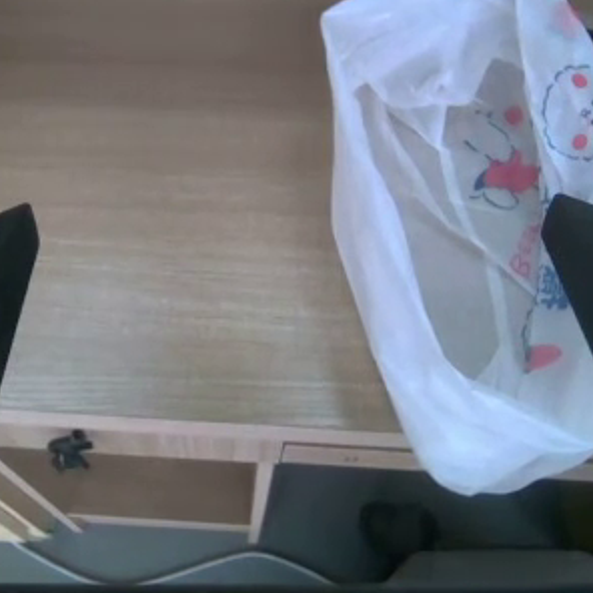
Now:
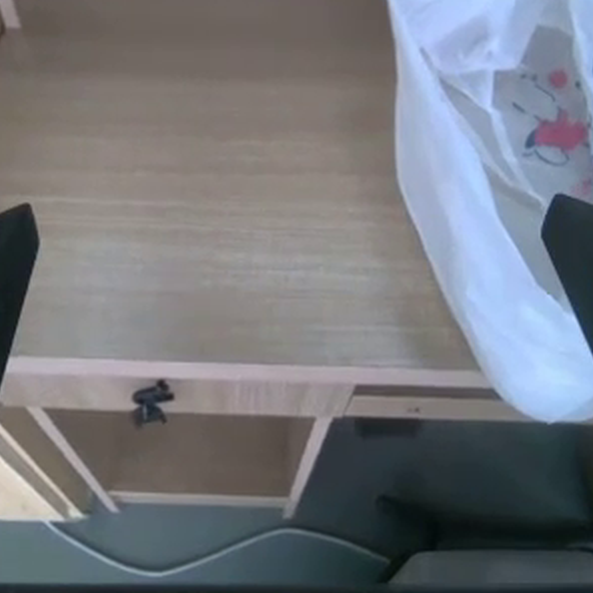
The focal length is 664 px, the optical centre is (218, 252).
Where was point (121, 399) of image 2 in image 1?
[43, 445]
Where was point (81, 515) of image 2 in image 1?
[43, 535]
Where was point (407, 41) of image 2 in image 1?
[339, 79]
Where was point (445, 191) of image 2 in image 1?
[366, 246]
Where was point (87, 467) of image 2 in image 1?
[38, 494]
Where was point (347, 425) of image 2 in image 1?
hidden
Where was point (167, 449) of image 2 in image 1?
[129, 472]
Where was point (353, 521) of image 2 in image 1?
[320, 549]
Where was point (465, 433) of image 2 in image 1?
hidden
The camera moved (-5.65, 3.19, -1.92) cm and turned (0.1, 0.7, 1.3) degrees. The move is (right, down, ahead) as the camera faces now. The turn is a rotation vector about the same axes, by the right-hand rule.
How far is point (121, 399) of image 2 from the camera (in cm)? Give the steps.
In image 1: (43, 445)
Lens distortion: small
With the camera's turn undone = (43, 445) rotated by (-0.1, -0.7, -1.3) degrees = (39, 451)
Parallax in x = 39 - 121 = -82 px
Pixels from centre = 39 - 218 = -179 px
Depth = (focal length × move right - pixels from centre × move ahead) / parallax = (664 × (-5.65) - (-179) × (-1.92)) / (-82) = (-3751.6 - 343.68) / (-82) = -4095.28 / (-82) = 49.9 cm
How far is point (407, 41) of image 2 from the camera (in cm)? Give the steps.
In image 1: (339, 79)
Lens distortion: small
With the camera's turn undone = (339, 79) rotated by (-0.1, -0.7, -1.3) degrees = (327, 78)
Parallax in x = 327 - 407 = -80 px
Pixels from centre = 327 - 218 = 109 px
Depth = (focal length × move right - pixels from centre × move ahead) / parallax = (664 × (-5.65) - 109 × (-1.92)) / (-80) = (-3751.6 - (-209.28)) / (-80) = -3542.32 / (-80) = 44.3 cm
